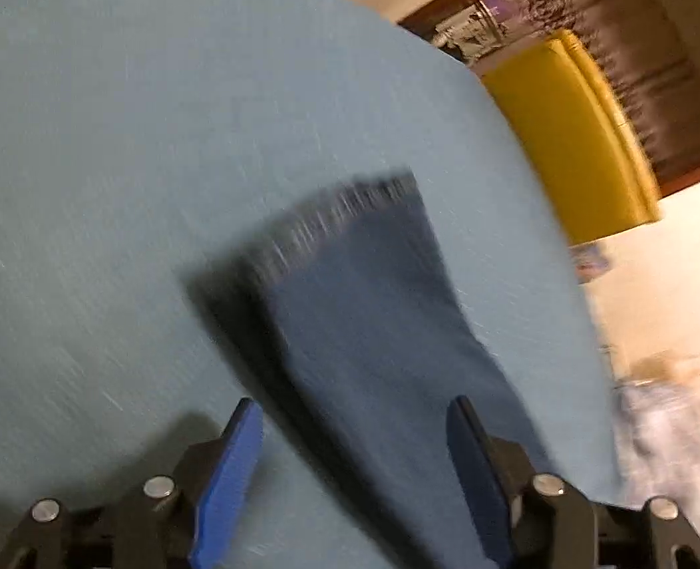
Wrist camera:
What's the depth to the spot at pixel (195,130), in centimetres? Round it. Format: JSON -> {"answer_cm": 18}
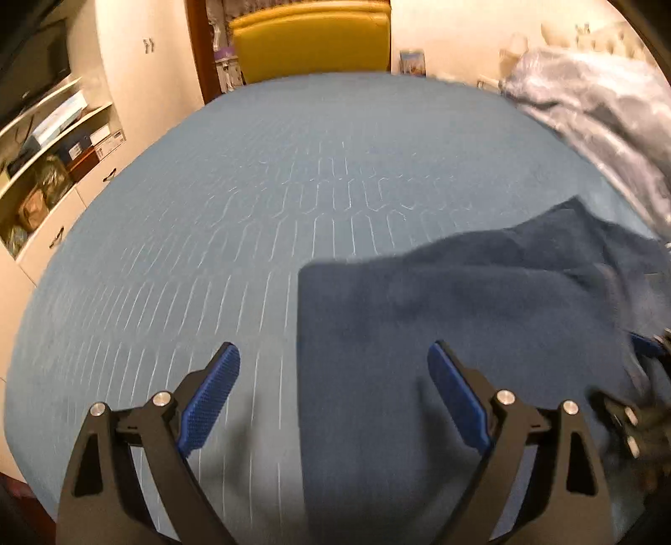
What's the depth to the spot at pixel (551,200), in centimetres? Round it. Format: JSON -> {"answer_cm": 28}
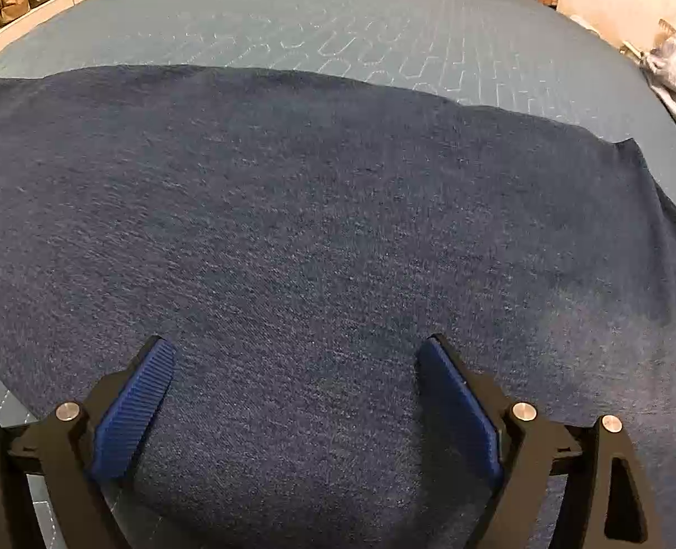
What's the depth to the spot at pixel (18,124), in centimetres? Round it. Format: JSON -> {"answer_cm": 16}
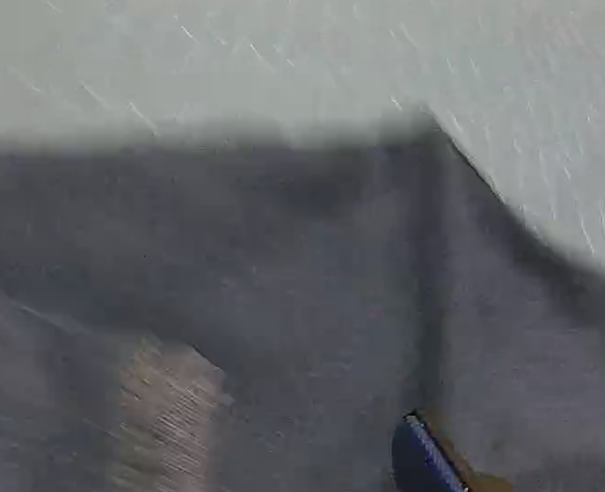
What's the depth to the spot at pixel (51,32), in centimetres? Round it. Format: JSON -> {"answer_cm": 25}
